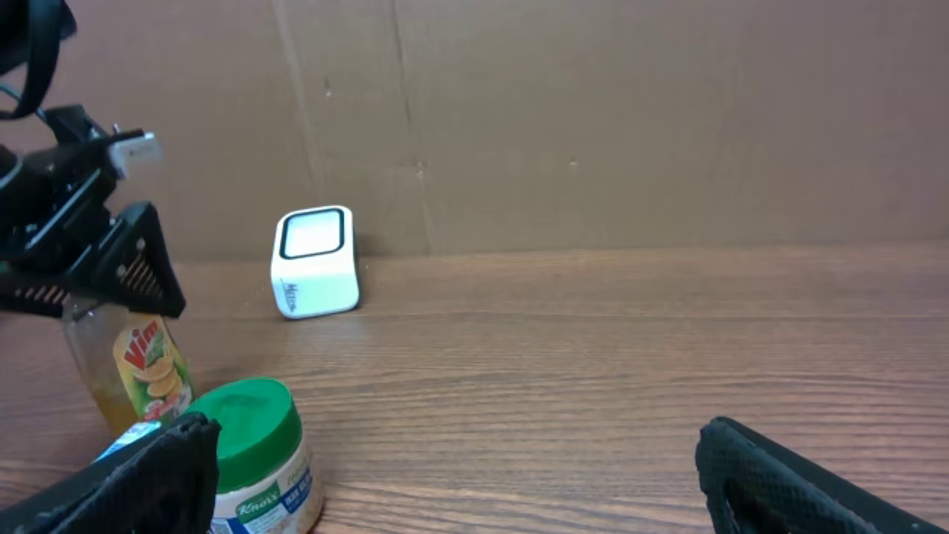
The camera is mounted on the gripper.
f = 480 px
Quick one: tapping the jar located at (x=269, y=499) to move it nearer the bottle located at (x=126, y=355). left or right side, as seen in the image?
right
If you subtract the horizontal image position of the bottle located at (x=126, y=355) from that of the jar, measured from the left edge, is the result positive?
yes
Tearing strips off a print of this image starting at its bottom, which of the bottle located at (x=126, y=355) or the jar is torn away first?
the jar
